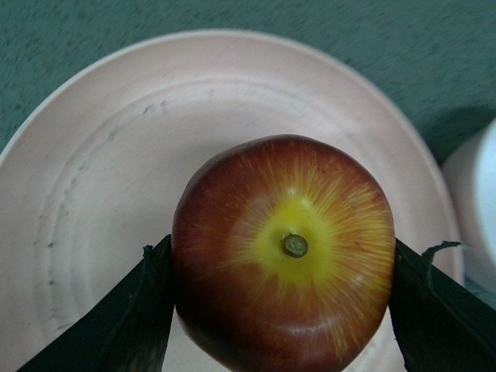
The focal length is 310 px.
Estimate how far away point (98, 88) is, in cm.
15.2
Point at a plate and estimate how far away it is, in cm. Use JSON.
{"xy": [97, 167], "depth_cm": 15.9}
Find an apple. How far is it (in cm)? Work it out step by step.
Position in the image: (283, 248)
Opposite edges: (171, 253), (394, 253)
Span in pixels = 394 - 171 = 223 px
Real span ≈ 6.1 cm
Depth = focal length × real span / span in pixels = 310 × 6.1 / 223 = 8.5 cm
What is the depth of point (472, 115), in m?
0.205
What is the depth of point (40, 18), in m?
0.185
